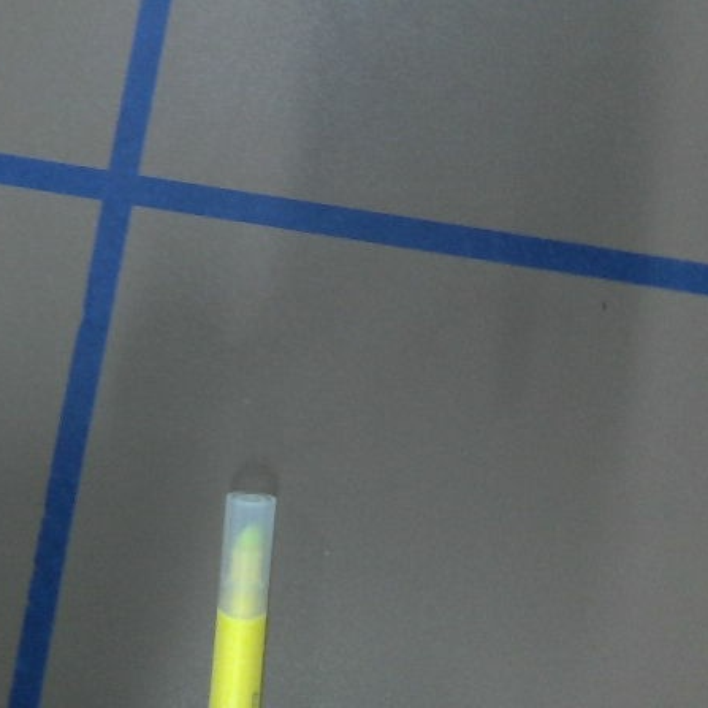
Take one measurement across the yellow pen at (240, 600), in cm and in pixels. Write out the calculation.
Physical span: about 1.5 cm
Endpoints: (218, 599), (266, 602)
Span in the image = sqrt((266 - 218)^2 + (602 - 599)^2) = 48 px
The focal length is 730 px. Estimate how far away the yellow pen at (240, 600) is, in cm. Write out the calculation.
Distance from the camera = focal length * physical span / span in the image = 730 * 1.5 / 48 = 22.8 cm
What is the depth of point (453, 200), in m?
0.24
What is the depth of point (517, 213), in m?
0.24
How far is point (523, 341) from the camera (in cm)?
23.5
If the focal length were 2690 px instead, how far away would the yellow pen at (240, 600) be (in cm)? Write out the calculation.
Distance from the camera = focal length * physical span / span in the image = 2690 * 1.5 / 48 = 84.1 cm
